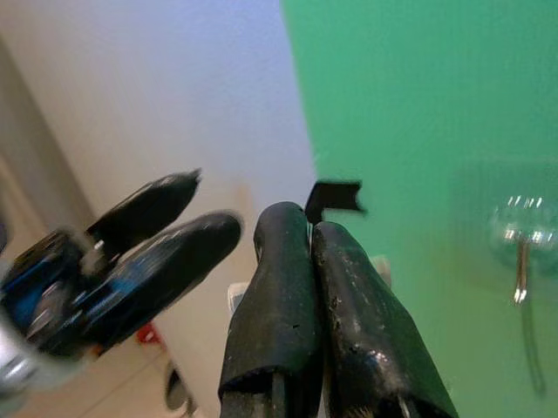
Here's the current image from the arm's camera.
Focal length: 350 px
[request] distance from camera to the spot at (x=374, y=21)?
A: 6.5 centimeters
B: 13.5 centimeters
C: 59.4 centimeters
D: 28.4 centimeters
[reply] B: 13.5 centimeters
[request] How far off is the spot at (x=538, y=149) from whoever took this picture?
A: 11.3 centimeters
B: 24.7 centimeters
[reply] A: 11.3 centimeters
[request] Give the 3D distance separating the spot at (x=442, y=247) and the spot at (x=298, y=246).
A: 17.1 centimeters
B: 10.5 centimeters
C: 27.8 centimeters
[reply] B: 10.5 centimeters
